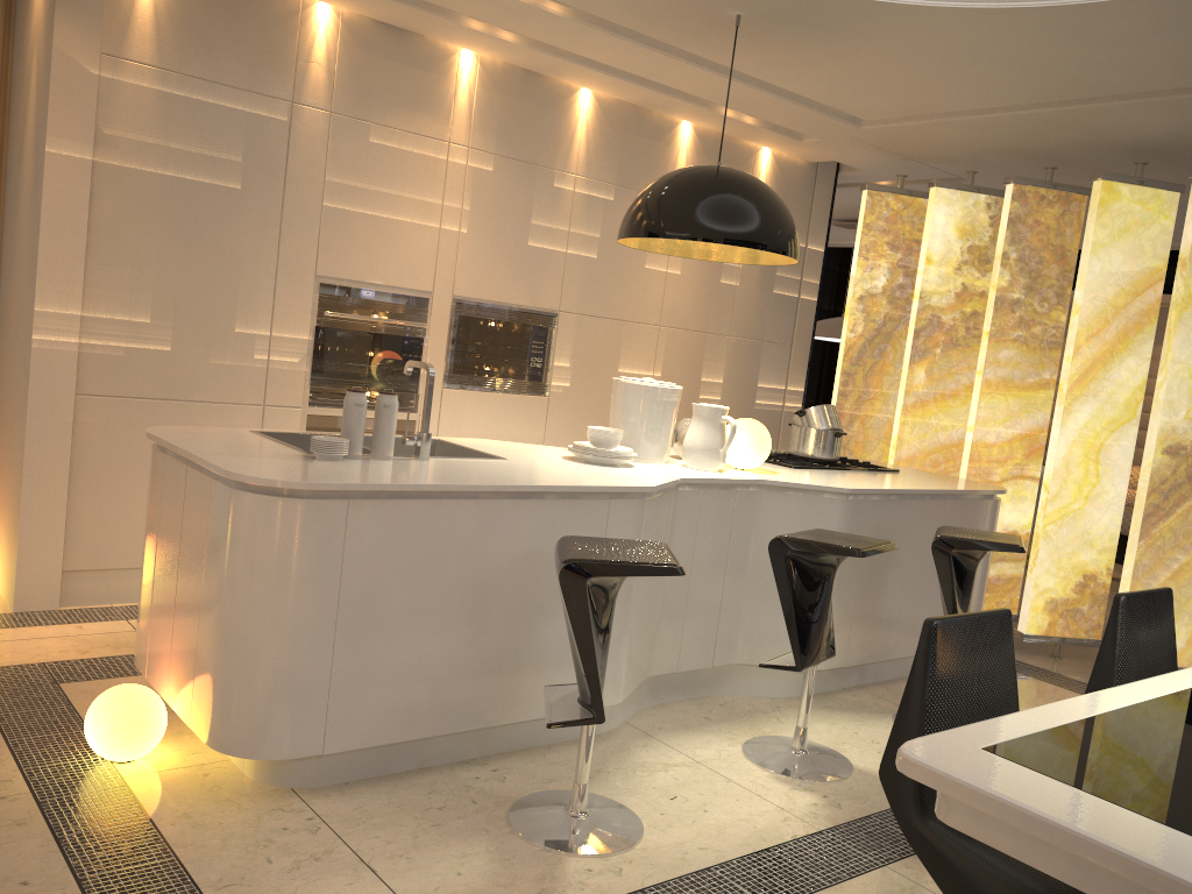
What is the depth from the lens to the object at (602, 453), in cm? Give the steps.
Edge pixels: (568, 447), (636, 454)
Actual size across the line of sight: about 25.6 cm
Size in the image = sqrt((636 - 568)^2 + (454 - 447)^2) = 68 px
Focal length: about 1030 px
Distance = focal length * actual size / size in the image = 1030 * 25.6 / 68 = 387.8 cm
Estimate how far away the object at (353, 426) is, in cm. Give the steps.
Edge pixels: (357, 387), (351, 458)
Actual size across the line of sight: about 21.8 cm
Size in the image = sqrt((357 - 351)^2 + (458 - 387)^2) = 71 px
Distance = focal length * actual size / size in the image = 1030 * 21.8 / 71 = 316.3 cm
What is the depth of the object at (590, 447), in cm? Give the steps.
Edge pixels: (570, 445), (632, 450)
Actual size across the line of sight: about 23.6 cm
Size in the image = sqrt((632 - 570)^2 + (450 - 445)^2) = 62 px
Distance = focal length * actual size / size in the image = 1030 * 23.6 / 62 = 392.1 cm
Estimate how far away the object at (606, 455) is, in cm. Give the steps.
Edge pixels: (568, 449), (635, 456)
Actual size across the line of sight: about 25.6 cm
Size in the image = sqrt((635 - 568)^2 + (456 - 449)^2) = 67 px
Distance = focal length * actual size / size in the image = 1030 * 25.6 / 67 = 393.6 cm
